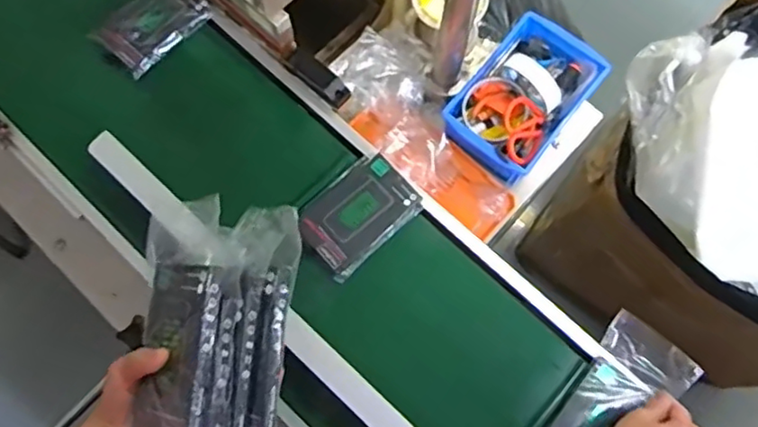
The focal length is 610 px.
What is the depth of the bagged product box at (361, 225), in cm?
72.1
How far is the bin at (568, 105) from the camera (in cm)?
82.3
